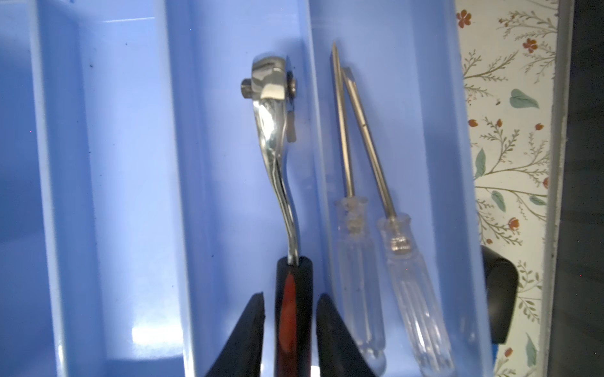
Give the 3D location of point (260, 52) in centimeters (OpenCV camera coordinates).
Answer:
(-2.1, -6.4, 10.6)

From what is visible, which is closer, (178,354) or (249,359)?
(249,359)

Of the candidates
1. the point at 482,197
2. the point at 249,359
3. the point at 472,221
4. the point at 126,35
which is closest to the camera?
the point at 249,359

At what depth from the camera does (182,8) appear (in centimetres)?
9.4

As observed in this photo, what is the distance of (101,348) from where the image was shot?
13.1 cm

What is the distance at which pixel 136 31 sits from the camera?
0.133m

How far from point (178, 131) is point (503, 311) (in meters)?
0.246

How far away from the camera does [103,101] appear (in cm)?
13.2

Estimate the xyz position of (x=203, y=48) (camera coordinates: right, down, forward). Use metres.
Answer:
(-0.048, -0.064, 0.101)

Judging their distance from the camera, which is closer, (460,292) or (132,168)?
(460,292)

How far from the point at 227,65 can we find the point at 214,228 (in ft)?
0.247

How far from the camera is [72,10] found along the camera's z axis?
120mm

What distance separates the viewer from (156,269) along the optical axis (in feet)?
0.444

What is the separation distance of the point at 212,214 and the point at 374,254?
0.079m

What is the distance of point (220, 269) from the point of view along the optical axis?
10.4 centimetres

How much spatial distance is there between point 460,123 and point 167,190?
16.2 centimetres

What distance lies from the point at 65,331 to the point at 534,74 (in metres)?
0.428

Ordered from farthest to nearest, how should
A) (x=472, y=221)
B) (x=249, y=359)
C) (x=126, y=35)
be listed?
(x=126, y=35) > (x=472, y=221) > (x=249, y=359)

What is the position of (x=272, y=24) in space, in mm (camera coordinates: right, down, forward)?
(-15, -78, 106)

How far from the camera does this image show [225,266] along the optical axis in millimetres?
105

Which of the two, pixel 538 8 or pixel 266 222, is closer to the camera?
pixel 266 222

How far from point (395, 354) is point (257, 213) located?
0.308ft

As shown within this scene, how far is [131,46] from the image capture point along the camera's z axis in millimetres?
134
